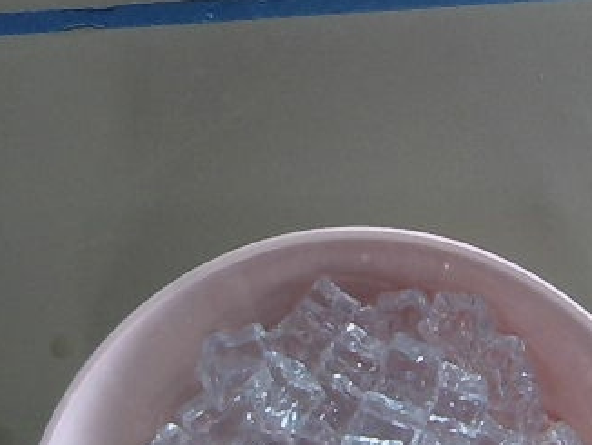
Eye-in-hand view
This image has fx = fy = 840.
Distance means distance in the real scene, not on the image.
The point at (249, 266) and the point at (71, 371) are 13.2 centimetres apart.
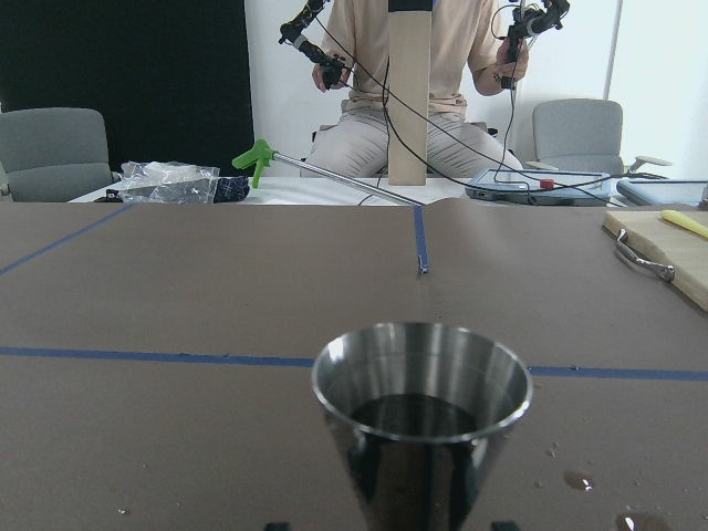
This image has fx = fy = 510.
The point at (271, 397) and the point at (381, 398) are 18.1 centimetres apart.
